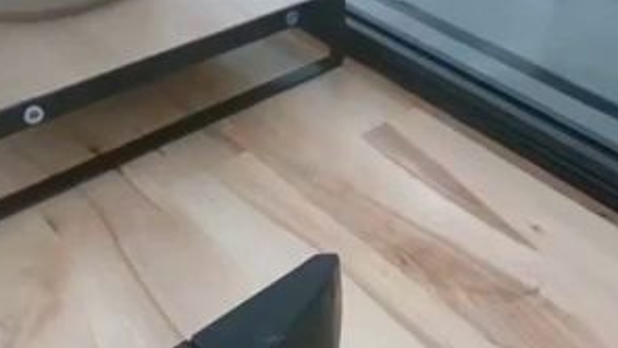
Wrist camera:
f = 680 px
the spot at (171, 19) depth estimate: 33 centimeters.
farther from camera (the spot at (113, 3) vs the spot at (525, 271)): The spot at (113, 3).
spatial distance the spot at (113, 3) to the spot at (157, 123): 6 centimeters.
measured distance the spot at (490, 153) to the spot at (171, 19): 17 centimeters.
